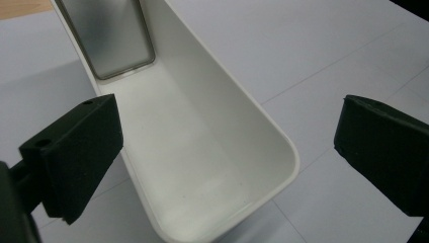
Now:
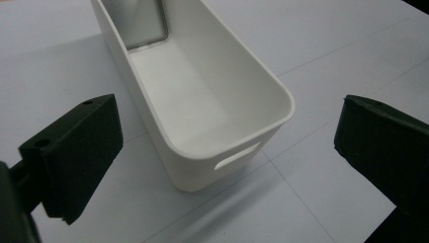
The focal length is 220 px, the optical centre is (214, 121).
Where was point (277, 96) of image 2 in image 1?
[278, 144]
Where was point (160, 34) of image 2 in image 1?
[146, 57]
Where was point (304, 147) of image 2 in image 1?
[306, 179]
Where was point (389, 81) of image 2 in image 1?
[389, 95]
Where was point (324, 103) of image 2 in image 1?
[324, 126]
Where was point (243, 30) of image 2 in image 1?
[235, 46]
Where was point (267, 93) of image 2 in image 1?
[267, 138]
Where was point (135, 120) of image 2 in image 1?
[121, 161]
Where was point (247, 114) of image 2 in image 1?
[244, 154]
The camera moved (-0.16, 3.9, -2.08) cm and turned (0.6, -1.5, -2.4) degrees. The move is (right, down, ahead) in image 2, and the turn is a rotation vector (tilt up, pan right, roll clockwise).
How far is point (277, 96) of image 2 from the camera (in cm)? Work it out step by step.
In image 1: (278, 144)
Lens distortion: small
With the camera's turn undone = (278, 144) rotated by (-0.6, 1.5, 2.4) degrees = (283, 149)
Shift in y = 149 - 96 = 53 px
Pixels from centre = 149 - 121 = 28 px
Depth = (focal length * move down - pixels from centre * move ahead) / shift = (220 * 3.9 - 28 * (-2.08)) / 53 = (858 - (-58.24)) / 53 = 916.24 / 53 = 17.3 cm
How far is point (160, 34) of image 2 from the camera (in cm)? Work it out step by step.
In image 1: (146, 57)
Lens distortion: small
With the camera's turn undone = (146, 57) rotated by (-0.6, 1.5, 2.4) degrees = (155, 57)
Shift in y = 57 - 34 = 23 px
Pixels from centre = 57 - 121 = -64 px
Depth = (focal length * move down - pixels from centre * move ahead) / shift = (220 * 3.9 - (-64) * (-2.08)) / 23 = (858 - 133.12) / 23 = 724.88 / 23 = 31.5 cm
